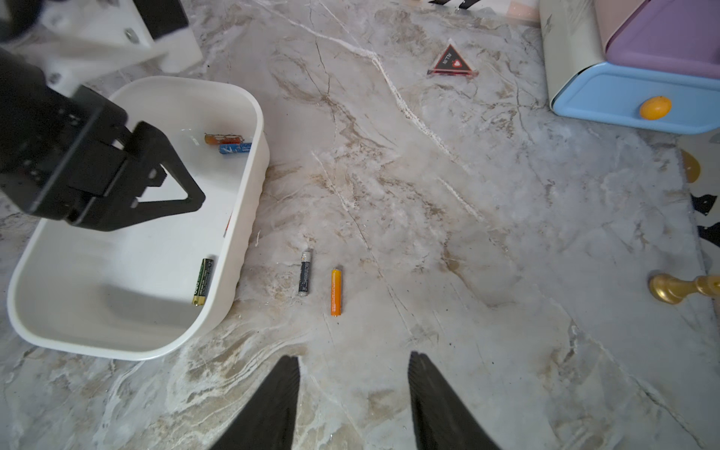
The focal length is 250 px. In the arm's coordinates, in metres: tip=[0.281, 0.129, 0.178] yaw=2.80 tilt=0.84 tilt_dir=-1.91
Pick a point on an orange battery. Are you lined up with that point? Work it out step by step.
Orange battery: pixel (336, 303)
Where the gripper would land, going straight down: (356, 344)
Offset right in the image ~ -0.021 m
Offset up in the image ~ 0.034 m
Image right, in the arm's axes = (cos(yaw), sin(yaw)) = (cos(2.80), sin(2.80)) = (-0.942, 0.335)
Image up, in the arm's axes = (-sin(yaw), cos(yaw)) = (-0.335, -0.942)
Move = offset right * image right + offset up * image up = -0.021 * (-0.942, 0.335) + 0.034 * (-0.335, -0.942) = (0.008, -0.039) m
Goal = tip + move = (0.281, 0.129) + (0.008, -0.039) = (0.289, 0.090) m
Distance to move = sqrt(0.008**2 + (-0.039)**2) = 0.040 m
Lined up (within 0.02 m)? 0.040 >= 0.02, so no
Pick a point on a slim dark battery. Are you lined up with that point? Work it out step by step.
Slim dark battery: pixel (306, 258)
Where the gripper would land, going straight down: (356, 344)
Offset right in the image ~ -0.054 m
Offset up in the image ~ 0.076 m
Image right, in the arm's axes = (cos(yaw), sin(yaw)) = (cos(2.80), sin(2.80)) = (-0.942, 0.335)
Image up, in the arm's axes = (-sin(yaw), cos(yaw)) = (-0.335, -0.942)
Move = offset right * image right + offset up * image up = -0.054 * (-0.942, 0.335) + 0.076 * (-0.335, -0.942) = (0.025, -0.090) m
Goal = tip + move = (0.281, 0.129) + (0.025, -0.090) = (0.306, 0.039) m
Distance to move = sqrt(0.025**2 + (-0.090)**2) = 0.093 m
Lined up (within 0.02 m)? 0.093 >= 0.02, so no
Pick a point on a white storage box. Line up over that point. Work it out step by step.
White storage box: pixel (101, 291)
Where the gripper would land, going straight down: (356, 344)
Offset right in the image ~ -0.261 m
Offset up in the image ~ 0.043 m
Image right, in the arm's axes = (cos(yaw), sin(yaw)) = (cos(2.80), sin(2.80)) = (-0.942, 0.335)
Image up, in the arm's axes = (-sin(yaw), cos(yaw)) = (-0.335, -0.942)
Move = offset right * image right + offset up * image up = -0.261 * (-0.942, 0.335) + 0.043 * (-0.335, -0.942) = (0.231, -0.128) m
Goal = tip + move = (0.281, 0.129) + (0.231, -0.128) = (0.512, 0.001) m
Distance to move = sqrt(0.231**2 + (-0.128)**2) = 0.264 m
Lined up before the move (within 0.02 m)? 0.264 >= 0.02, so no
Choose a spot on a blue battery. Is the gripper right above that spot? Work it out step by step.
Blue battery: pixel (226, 149)
Where the gripper would land, going straight down: (356, 344)
Offset right in the image ~ -0.159 m
Offset up in the image ~ 0.199 m
Image right, in the arm's axes = (cos(yaw), sin(yaw)) = (cos(2.80), sin(2.80)) = (-0.942, 0.335)
Image up, in the arm's axes = (-sin(yaw), cos(yaw)) = (-0.335, -0.942)
Move = offset right * image right + offset up * image up = -0.159 * (-0.942, 0.335) + 0.199 * (-0.335, -0.942) = (0.083, -0.241) m
Goal = tip + move = (0.281, 0.129) + (0.083, -0.241) = (0.364, -0.112) m
Distance to move = sqrt(0.083**2 + (-0.241)**2) = 0.255 m
Lined up (within 0.02 m)? 0.255 >= 0.02, so no
